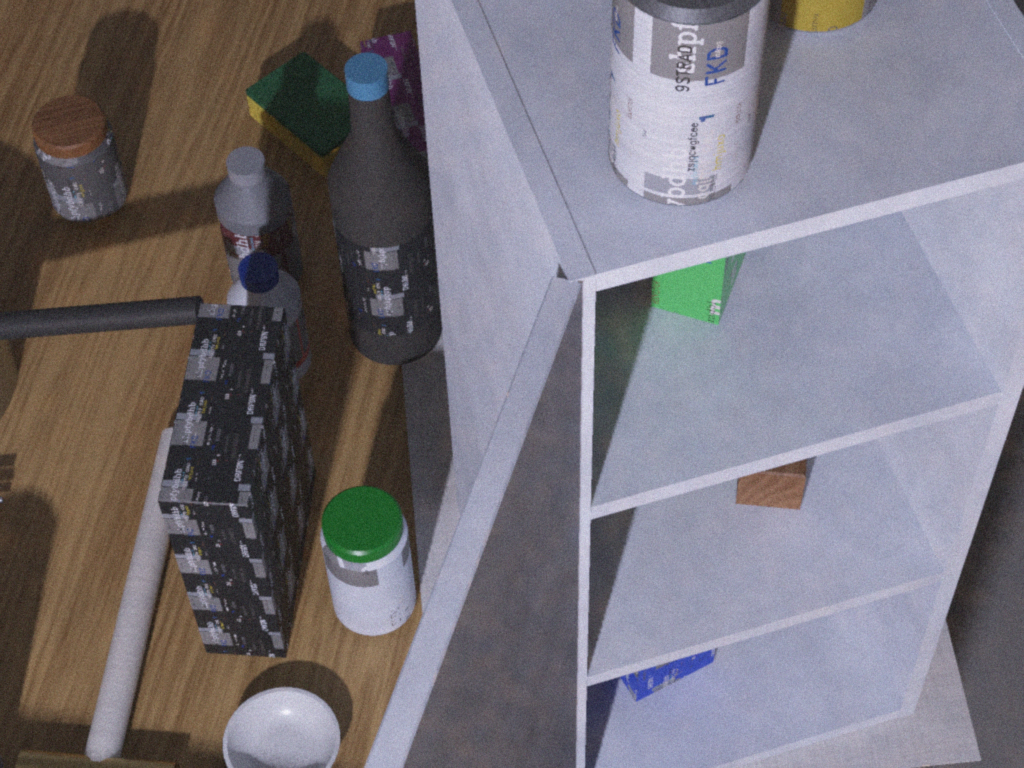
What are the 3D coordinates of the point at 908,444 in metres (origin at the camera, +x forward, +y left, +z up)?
(1.237, -0.248, -0.038)

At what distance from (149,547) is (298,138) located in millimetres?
414

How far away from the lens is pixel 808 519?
1.258 m

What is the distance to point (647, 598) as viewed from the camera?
4.029ft

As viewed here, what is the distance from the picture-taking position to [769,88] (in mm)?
935

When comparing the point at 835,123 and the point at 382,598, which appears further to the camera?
the point at 382,598

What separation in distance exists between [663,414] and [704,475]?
0.144 feet

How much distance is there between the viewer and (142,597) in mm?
1449

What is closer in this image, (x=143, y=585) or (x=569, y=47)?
(x=569, y=47)

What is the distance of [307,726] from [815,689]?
14.28 inches

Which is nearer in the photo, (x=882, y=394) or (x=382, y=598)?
(x=882, y=394)

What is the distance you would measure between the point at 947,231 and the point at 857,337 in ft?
0.249

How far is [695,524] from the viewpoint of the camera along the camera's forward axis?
1258 millimetres

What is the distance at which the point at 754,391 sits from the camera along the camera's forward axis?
107.6cm

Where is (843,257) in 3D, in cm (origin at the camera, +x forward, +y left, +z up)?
(112.8, -18.9, 7.2)

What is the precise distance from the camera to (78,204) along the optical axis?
5.444ft

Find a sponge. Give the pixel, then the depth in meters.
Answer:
(303, 109), 1.712 meters

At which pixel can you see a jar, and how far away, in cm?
[79, 158], 162.0 cm

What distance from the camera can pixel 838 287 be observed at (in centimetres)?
111.5
